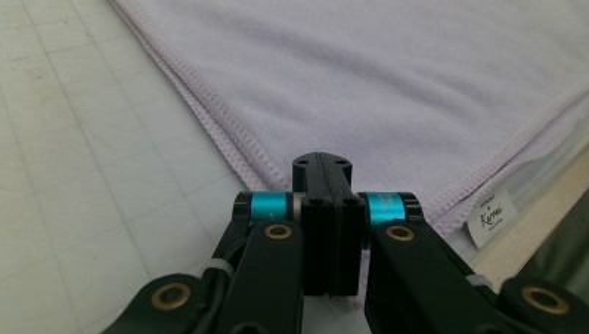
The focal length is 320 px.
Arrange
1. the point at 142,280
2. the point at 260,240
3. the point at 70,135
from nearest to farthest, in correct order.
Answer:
the point at 260,240 < the point at 142,280 < the point at 70,135

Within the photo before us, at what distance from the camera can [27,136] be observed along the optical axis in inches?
4.46

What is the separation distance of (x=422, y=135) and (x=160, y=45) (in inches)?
5.26

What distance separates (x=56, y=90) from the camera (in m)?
0.128

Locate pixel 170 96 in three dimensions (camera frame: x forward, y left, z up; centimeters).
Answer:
(13.7, 5.4, 3.0)

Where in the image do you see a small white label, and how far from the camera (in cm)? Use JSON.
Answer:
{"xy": [492, 213], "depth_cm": 13.0}

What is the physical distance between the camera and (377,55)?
0.587 feet

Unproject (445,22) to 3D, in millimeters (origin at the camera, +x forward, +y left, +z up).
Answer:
(221, -104, 99)

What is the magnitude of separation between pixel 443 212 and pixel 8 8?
0.220m

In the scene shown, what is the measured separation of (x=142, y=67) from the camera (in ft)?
0.475

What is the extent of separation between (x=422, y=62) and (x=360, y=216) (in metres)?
0.141

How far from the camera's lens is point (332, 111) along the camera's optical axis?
0.481 feet

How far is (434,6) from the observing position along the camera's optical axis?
0.234m

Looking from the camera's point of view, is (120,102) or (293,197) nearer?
(293,197)

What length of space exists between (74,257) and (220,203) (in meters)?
0.046

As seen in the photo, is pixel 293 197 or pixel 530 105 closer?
pixel 293 197

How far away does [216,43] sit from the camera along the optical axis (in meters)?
0.164

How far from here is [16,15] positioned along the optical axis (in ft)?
0.495
